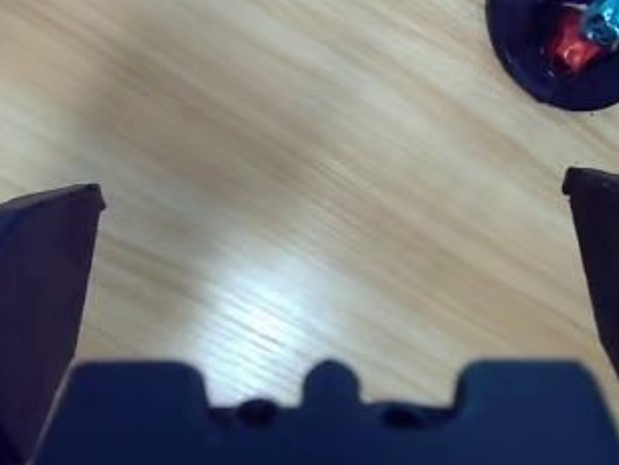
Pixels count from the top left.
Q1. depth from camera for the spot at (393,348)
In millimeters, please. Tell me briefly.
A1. Approximately 318 mm.

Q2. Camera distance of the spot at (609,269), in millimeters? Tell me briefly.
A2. 105 mm, roughly.

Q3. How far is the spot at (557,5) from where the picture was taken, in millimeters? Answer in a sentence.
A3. The camera is 317 mm from the spot at (557,5).

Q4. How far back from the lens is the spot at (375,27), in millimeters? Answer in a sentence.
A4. It's about 318 mm away.

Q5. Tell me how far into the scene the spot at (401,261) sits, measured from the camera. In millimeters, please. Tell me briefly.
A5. Approximately 320 mm.

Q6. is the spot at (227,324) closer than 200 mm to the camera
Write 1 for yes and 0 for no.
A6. 0

